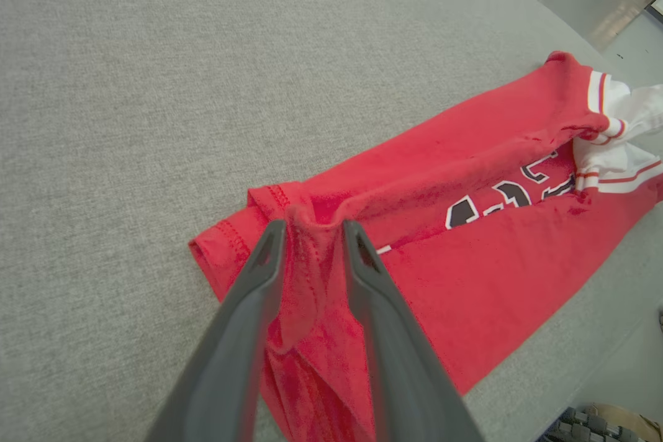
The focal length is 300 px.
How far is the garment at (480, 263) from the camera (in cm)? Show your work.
Real size ≈ 15.4 cm
Edge pixels: (414, 127), (520, 343)
Size in the image = √((520 − 414)² + (343 − 127)²) = 241 px
Distance = focal length × real size / size in the image = 300 × 15.4 / 241 = 19.2 cm
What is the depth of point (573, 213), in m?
0.227
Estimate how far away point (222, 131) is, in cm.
17.7
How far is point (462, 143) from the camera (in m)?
0.218
